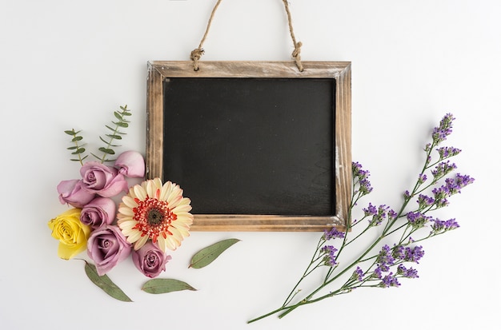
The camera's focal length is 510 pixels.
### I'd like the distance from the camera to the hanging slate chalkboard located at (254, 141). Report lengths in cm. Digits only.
62.0

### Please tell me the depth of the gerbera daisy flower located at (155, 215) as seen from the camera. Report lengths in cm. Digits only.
58.2

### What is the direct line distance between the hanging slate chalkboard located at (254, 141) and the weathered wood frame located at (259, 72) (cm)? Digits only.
8.4

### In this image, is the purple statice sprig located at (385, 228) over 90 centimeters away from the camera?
no

